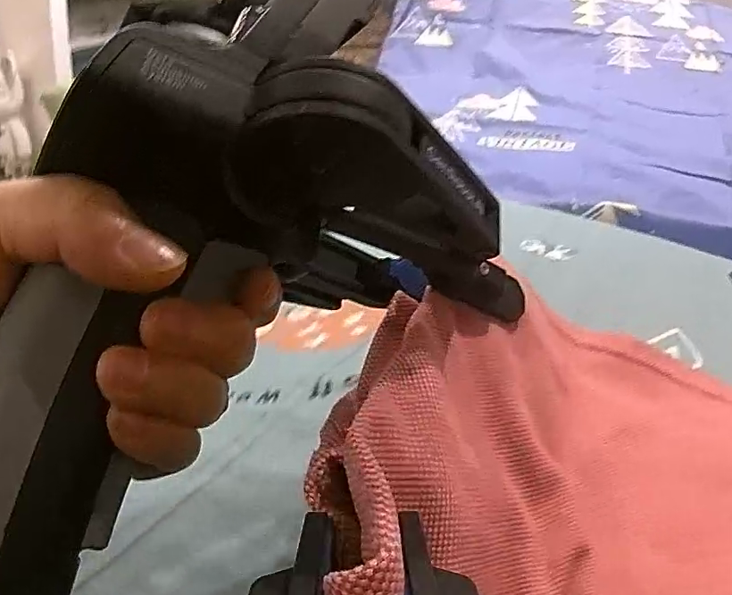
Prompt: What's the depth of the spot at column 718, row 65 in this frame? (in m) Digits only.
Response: 0.888

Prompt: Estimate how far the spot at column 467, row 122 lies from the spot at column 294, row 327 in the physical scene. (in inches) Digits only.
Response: 28.9

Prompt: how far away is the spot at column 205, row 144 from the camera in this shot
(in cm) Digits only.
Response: 10.5

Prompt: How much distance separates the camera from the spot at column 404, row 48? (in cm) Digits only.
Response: 117.7

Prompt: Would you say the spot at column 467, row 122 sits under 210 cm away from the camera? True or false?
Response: True.

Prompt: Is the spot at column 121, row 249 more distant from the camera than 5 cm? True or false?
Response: True.

